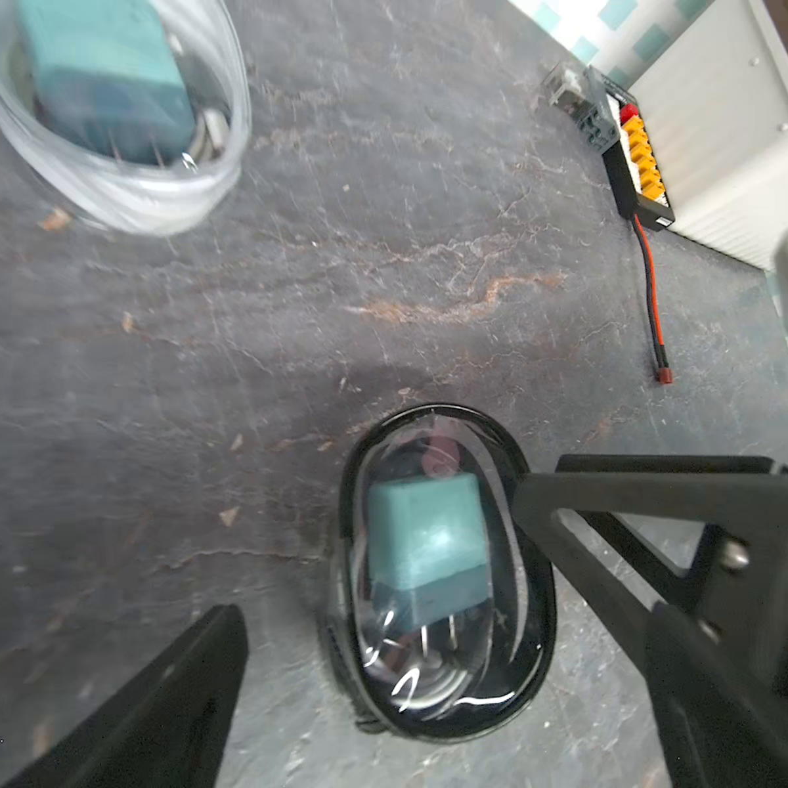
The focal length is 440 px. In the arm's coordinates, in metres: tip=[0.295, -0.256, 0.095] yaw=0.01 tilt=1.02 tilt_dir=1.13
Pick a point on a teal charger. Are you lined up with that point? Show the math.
Teal charger: pixel (426, 539)
Where the gripper would land if it went straight down: (329, 617)
Offset right in the picture ≈ 0.027 m
Offset up in the picture ≈ 0.023 m
Picture right, in the arm's axes = (cos(yaw), sin(yaw)) = (cos(0.01), sin(0.01)) = (1.000, 0.010)
Picture up, in the arm's axes = (-sin(yaw), cos(yaw)) = (-0.010, 1.000)
Move = offset right * picture right + offset up * picture up = 0.027 * (1.000, 0.010) + 0.023 * (-0.010, 1.000) = (0.027, 0.023) m
Target = tip + move = (0.295, -0.256) + (0.027, 0.023) = (0.322, -0.233) m
Length of the move = sqrt(0.027^2 + 0.023^2) = 0.035 m
Lined up (within 0.02 m)? 0.035 >= 0.02, so no
